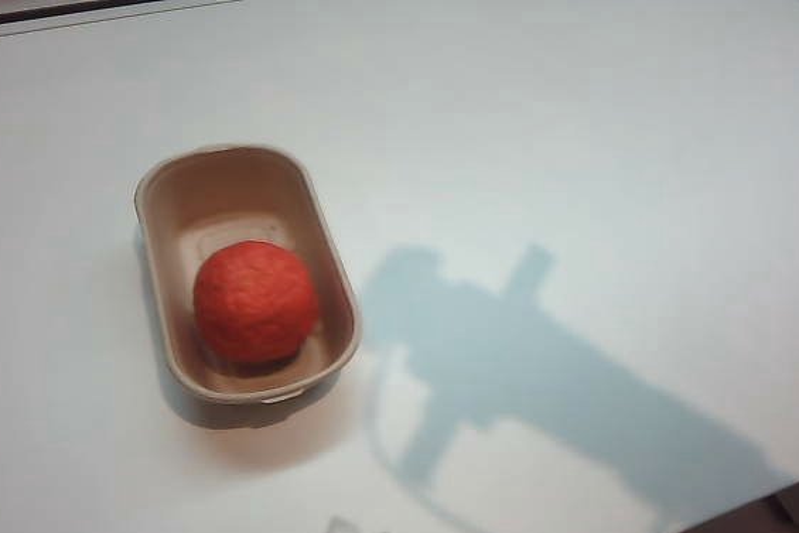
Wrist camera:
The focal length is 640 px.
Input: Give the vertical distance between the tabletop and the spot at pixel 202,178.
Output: 0.035m
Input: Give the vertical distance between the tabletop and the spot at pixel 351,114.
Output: 0.000m
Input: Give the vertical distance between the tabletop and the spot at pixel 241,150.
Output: 0.050m
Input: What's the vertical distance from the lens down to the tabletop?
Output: 0.381m
